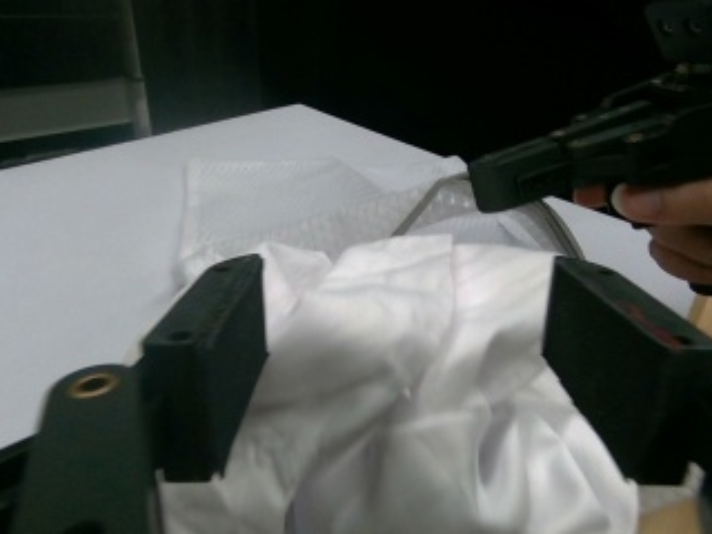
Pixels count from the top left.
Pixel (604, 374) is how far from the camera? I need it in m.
about 0.083 m
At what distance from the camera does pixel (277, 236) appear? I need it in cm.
about 36.1 cm
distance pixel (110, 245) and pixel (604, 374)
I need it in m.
about 0.334 m
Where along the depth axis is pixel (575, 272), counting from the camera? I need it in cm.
about 9.3 cm
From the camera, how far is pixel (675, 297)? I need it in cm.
about 36.2 cm
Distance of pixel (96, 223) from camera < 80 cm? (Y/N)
Y
